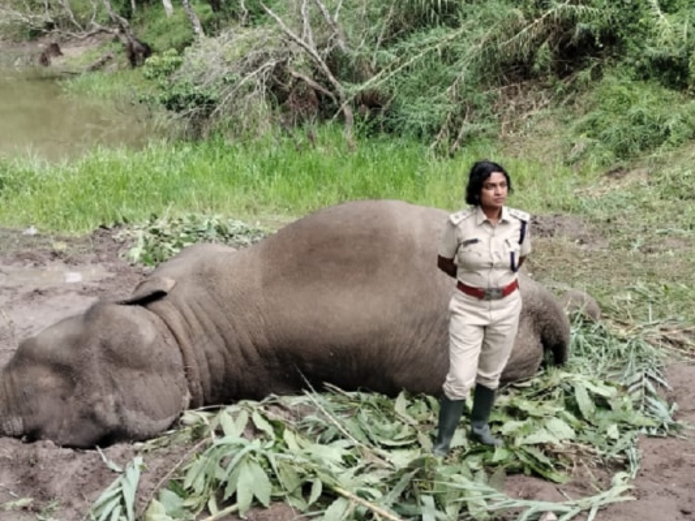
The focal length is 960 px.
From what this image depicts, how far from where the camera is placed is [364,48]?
15.3 metres

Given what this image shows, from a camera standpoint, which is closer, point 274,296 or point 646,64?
point 274,296

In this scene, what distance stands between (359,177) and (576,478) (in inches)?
282

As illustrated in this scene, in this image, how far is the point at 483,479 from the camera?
4.24m

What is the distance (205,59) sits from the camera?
15.8 m

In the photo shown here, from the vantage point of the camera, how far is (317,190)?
36.0ft

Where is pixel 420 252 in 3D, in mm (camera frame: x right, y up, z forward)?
(391, 45, 5132)

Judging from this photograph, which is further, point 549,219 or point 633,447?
point 549,219

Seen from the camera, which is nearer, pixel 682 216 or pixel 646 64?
pixel 682 216

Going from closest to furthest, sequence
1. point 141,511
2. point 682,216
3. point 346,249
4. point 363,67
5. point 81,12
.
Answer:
1. point 141,511
2. point 346,249
3. point 682,216
4. point 363,67
5. point 81,12

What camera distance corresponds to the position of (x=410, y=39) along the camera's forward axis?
1496cm

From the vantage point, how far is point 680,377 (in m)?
5.44

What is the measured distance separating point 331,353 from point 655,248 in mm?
4292

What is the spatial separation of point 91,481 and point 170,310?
1.18m

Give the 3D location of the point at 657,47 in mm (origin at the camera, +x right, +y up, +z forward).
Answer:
(4145, 2848, 12768)

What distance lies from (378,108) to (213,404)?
10.5m

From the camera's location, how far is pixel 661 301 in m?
6.68

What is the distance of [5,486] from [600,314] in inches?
151

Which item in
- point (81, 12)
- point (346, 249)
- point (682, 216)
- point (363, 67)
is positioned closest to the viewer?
point (346, 249)

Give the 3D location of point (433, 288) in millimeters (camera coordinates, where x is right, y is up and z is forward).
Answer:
(461, -150, 5139)

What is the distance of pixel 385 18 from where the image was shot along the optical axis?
15.4m

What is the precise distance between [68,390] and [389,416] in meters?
1.66

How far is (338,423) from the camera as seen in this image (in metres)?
4.68
